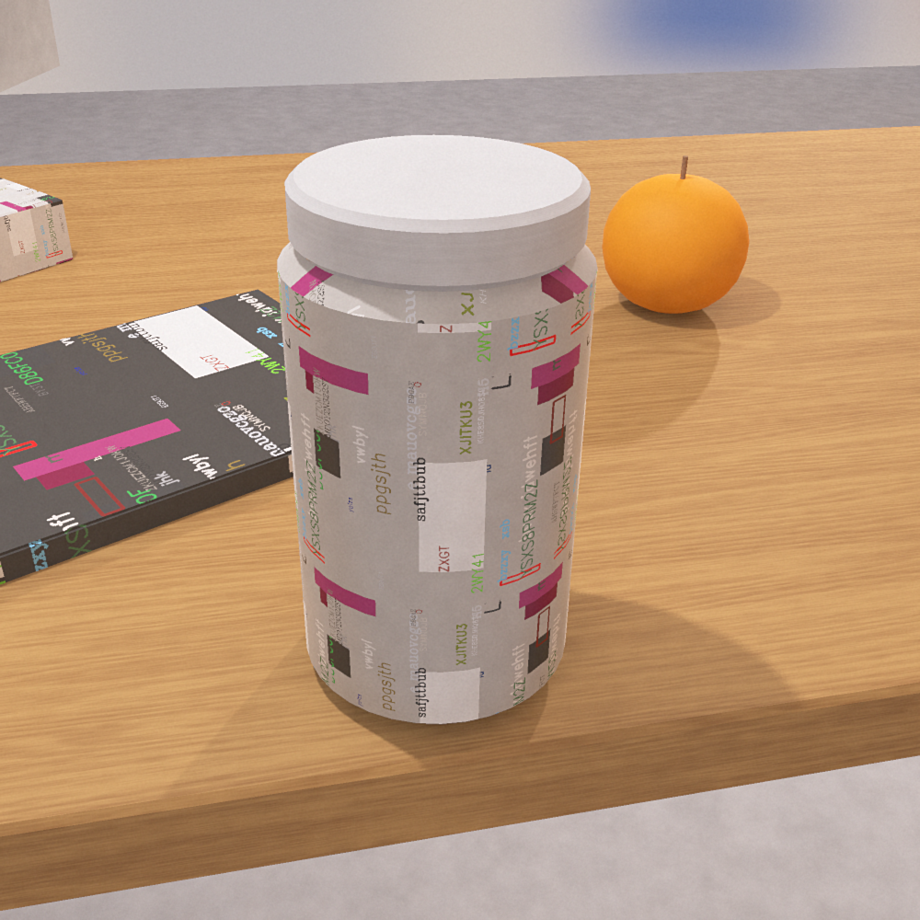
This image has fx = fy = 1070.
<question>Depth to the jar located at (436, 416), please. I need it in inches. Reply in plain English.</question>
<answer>Around 8.9 inches.</answer>
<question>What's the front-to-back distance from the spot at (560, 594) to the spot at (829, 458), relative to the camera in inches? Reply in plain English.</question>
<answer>Looks like 4.9 inches.</answer>
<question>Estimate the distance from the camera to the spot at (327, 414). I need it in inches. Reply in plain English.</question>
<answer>Roughly 9.3 inches from the viewpoint.</answer>
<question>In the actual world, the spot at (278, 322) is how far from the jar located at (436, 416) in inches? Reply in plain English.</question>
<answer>About 10.3 inches.</answer>
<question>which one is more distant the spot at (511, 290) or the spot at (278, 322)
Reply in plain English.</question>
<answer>Probably the spot at (278, 322).</answer>
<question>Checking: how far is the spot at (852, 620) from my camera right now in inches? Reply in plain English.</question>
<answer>12.6 inches or so.</answer>
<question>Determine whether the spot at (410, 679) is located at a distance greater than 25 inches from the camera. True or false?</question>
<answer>false</answer>
